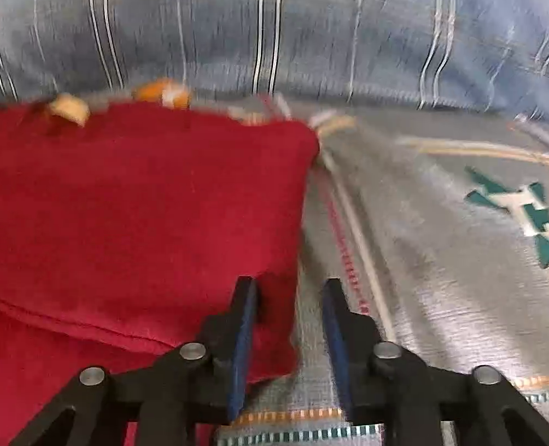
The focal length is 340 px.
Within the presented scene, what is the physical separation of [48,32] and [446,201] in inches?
14.83

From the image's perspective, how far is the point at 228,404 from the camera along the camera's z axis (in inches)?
2.67

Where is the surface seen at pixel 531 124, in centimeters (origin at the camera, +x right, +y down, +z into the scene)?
(27.0, -9.9, 26.7)

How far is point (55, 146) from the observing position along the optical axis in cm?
20.4

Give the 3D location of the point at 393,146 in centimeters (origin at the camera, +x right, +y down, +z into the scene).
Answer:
(8.2, -5.2, 21.7)

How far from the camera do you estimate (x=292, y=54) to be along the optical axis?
0.267 metres

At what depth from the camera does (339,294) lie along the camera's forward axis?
4.26 inches

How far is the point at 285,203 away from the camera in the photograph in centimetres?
15.2

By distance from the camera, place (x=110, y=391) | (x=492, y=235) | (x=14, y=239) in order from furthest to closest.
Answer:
(x=492, y=235)
(x=14, y=239)
(x=110, y=391)

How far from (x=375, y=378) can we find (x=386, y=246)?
0.104 metres

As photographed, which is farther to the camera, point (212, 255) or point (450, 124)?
point (450, 124)

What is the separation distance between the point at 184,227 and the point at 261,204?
0.036 meters

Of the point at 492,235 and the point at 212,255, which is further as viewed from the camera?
the point at 492,235

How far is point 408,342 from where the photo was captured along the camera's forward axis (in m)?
0.141

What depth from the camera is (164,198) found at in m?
0.155

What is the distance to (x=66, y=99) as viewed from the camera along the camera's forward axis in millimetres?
248

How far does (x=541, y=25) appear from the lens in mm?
214

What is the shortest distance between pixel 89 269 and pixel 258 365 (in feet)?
0.276

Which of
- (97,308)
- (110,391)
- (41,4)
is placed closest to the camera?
(110,391)

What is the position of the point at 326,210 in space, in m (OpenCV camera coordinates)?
(0.029, -0.007, 0.187)

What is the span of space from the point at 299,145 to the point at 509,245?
0.141 meters

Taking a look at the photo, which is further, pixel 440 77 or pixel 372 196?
pixel 440 77

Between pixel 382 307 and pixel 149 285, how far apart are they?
4.17 inches
